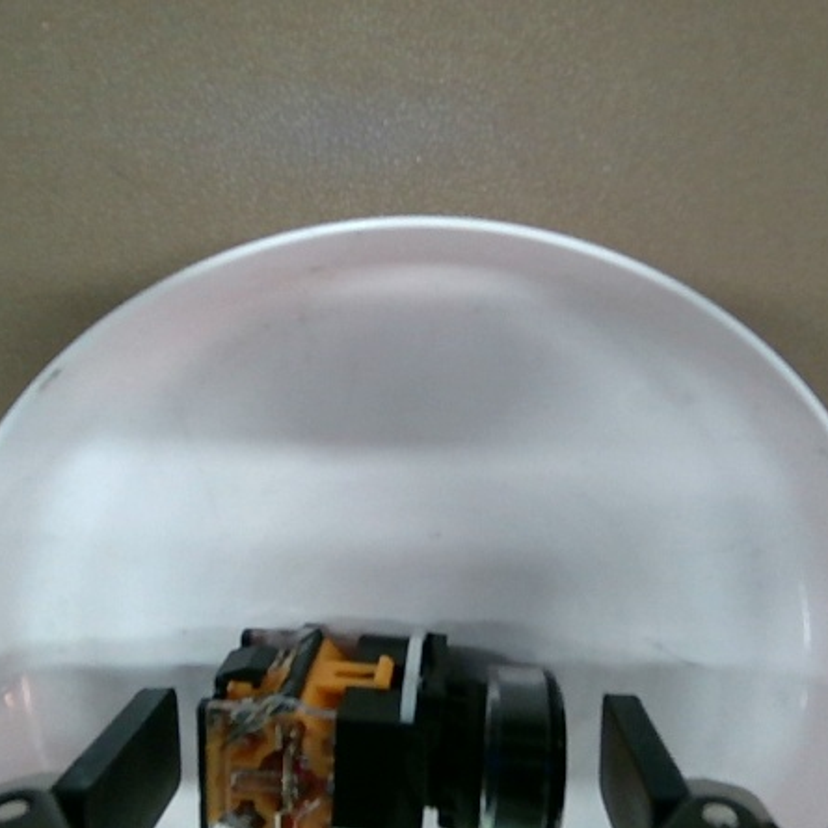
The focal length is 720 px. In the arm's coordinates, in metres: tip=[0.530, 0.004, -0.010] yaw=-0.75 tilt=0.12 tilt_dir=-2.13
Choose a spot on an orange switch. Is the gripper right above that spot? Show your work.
Orange switch: at (374, 763)
Spot straight below the gripper: (396, 711)
Offset right in the image: about -0.002 m
Offset up in the image: about 0.012 m, ignoring height (the point only appears below the landing spot because of the viewpoint)
Image right, in the arm's axes = (cos(yaw), sin(yaw)) = (cos(-0.75), sin(-0.75)) = (0.732, -0.682)
Image up, in the arm's axes = (-sin(yaw), cos(yaw)) = (0.682, 0.732)
Move = offset right * image right + offset up * image up = -0.002 * (0.732, -0.682) + 0.012 * (0.682, 0.732) = (0.007, 0.010) m
New position = tip + move = (0.530, 0.004) + (0.007, 0.010) = (0.537, 0.014) m
Distance to move = sqrt(0.007^2 + 0.010^2) = 0.012 m
Lined up (within 0.02 m)? 0.012 < 0.02, so yes
